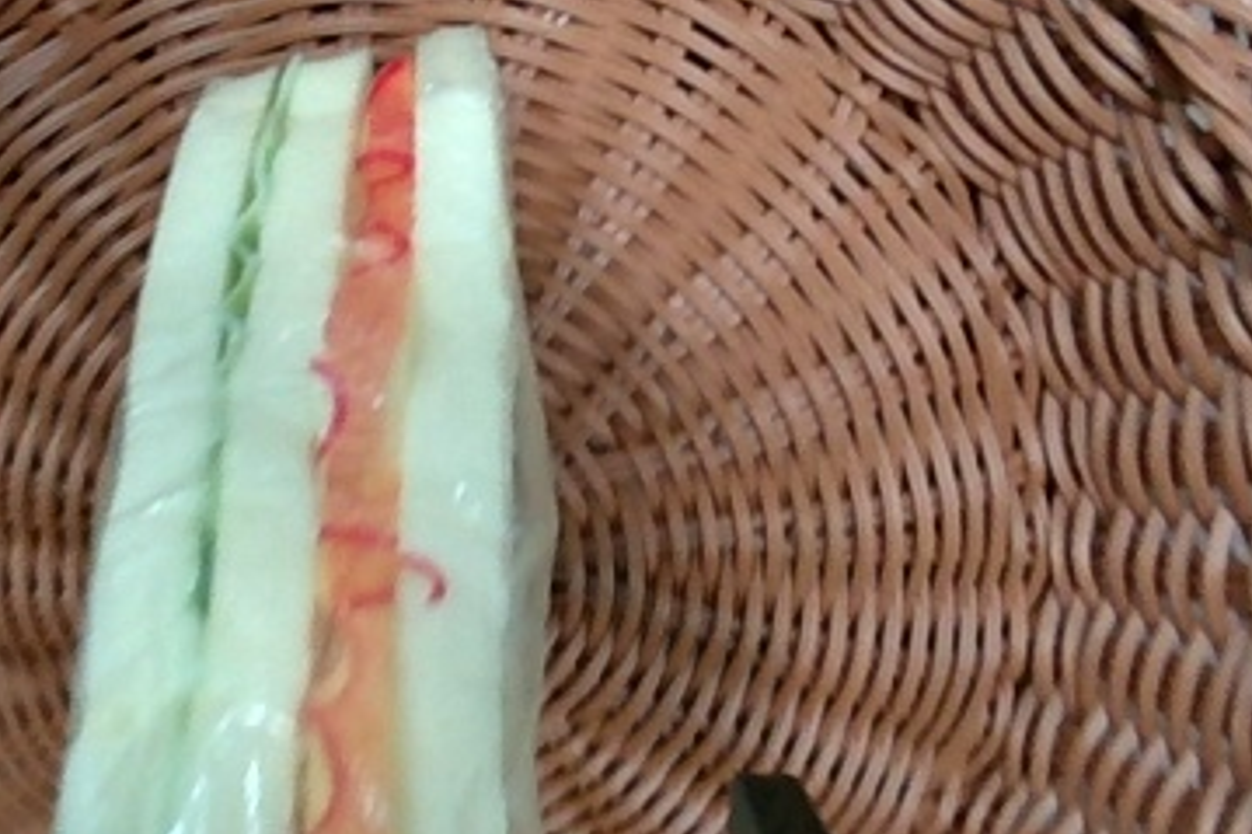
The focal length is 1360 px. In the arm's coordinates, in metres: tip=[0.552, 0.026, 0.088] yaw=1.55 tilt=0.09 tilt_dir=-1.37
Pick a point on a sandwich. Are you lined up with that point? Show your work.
Sandwich: at (308, 622)
Going straight down, the gripper lands at: (341, 793)
Offset right in the image ≈ -0.002 m
Offset up in the image ≈ 0.025 m
Image right, in the arm's axes = (cos(yaw), sin(yaw)) = (cos(1.55), sin(1.55)) = (0.021, 1.000)
Image up, in the arm's axes = (-sin(yaw), cos(yaw)) = (-1.000, 0.021)
Move = offset right × image right + offset up × image up = -0.002 × (0.021, 1.000) + 0.025 × (-1.000, 0.021) = (-0.025, -0.001) m
New position = tip + move = (0.552, 0.026) + (-0.025, -0.001) = (0.527, 0.025) m
Length of the move = √((-0.025)² + (-0.001)²) = 0.025 m
Lined up (within 0.02 m)? 0.025 ≥ 0.02, so no
